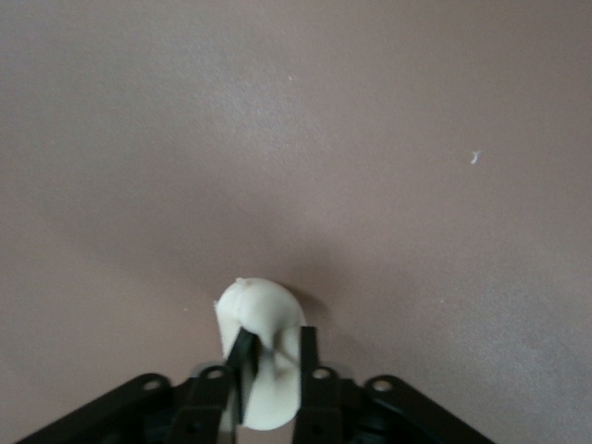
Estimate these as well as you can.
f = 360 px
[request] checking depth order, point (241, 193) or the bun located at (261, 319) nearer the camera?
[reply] the bun located at (261, 319)
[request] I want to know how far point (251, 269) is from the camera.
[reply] around 193 mm
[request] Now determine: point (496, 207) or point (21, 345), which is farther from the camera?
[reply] point (21, 345)
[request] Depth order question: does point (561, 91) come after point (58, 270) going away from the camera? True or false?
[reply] false
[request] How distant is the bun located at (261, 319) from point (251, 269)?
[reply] around 47 mm
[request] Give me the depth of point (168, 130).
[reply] around 195 mm
